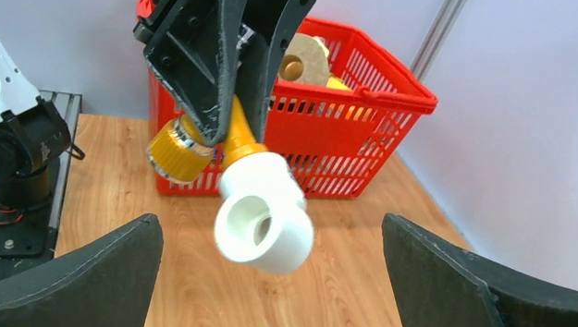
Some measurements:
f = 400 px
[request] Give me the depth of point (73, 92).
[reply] 30.1 in
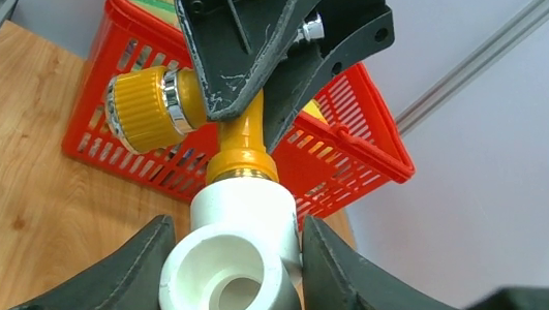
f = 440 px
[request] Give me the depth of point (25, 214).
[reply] 18.1 in
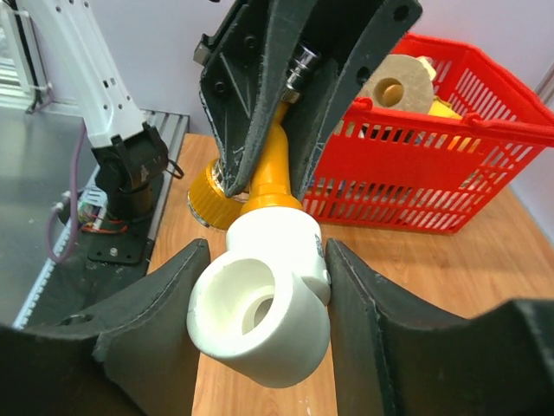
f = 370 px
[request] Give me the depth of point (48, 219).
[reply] 20.7 in
